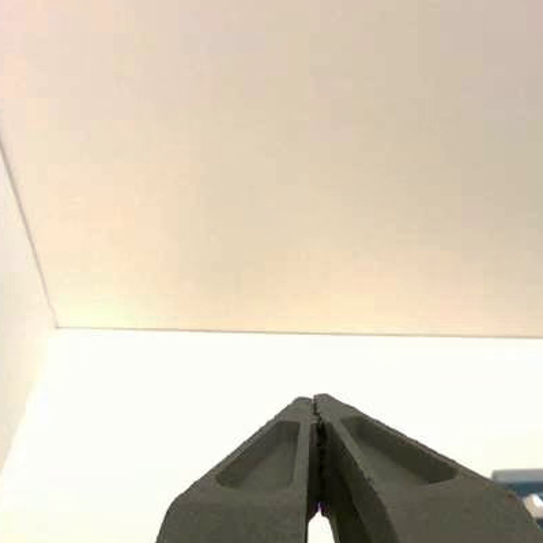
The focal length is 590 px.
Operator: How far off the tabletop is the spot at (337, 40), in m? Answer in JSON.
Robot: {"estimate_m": 0.291}
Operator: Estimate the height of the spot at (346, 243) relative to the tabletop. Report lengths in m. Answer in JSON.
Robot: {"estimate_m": 0.113}
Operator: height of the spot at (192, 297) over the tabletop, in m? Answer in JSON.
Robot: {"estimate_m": 0.043}
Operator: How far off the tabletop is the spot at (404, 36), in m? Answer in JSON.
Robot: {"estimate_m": 0.295}
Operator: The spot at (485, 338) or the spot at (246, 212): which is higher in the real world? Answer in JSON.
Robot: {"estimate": "spot at (246, 212)"}
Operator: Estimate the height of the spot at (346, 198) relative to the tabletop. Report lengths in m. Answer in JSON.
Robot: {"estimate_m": 0.159}
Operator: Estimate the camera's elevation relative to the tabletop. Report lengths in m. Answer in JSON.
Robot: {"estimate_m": 0.460}
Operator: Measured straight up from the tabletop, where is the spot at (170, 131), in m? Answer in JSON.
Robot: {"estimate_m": 0.219}
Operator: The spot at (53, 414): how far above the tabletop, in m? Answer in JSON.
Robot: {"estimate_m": 0.000}
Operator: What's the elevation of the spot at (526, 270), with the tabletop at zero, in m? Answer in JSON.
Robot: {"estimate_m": 0.086}
